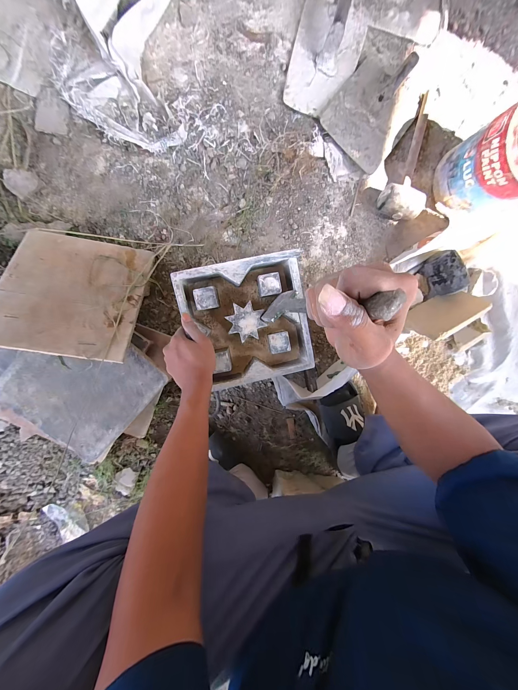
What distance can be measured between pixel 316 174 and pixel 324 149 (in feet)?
0.152

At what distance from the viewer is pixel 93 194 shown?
0.501 m

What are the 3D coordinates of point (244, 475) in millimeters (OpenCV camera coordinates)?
(-33, 293, 528)

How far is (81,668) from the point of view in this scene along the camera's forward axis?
0.194 metres

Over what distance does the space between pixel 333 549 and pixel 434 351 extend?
535 mm

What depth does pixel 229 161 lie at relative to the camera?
1.700 feet

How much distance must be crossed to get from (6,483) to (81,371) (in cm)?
35.6

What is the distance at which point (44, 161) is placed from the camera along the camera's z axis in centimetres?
48.0

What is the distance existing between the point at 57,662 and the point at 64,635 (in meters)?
0.013

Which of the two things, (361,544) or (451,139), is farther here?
(451,139)

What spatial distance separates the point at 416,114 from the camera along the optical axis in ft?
1.767

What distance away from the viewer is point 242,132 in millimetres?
512

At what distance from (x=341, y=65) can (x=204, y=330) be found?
65.0 cm

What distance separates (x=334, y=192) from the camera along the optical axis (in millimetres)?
550

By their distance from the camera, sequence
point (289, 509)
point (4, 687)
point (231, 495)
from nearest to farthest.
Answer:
point (4, 687)
point (289, 509)
point (231, 495)

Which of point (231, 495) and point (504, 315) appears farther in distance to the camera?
point (504, 315)

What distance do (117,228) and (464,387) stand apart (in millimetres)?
956

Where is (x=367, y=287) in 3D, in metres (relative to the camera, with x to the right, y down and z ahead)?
(0.076, -0.040, 0.164)

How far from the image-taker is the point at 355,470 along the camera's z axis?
0.551 m

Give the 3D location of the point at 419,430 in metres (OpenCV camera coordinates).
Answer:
(0.184, 0.098, 0.269)

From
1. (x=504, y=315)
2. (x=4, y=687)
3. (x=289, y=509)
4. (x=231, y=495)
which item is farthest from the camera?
(x=504, y=315)

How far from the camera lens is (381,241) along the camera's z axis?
57.9cm

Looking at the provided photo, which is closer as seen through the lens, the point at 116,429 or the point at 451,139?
the point at 116,429
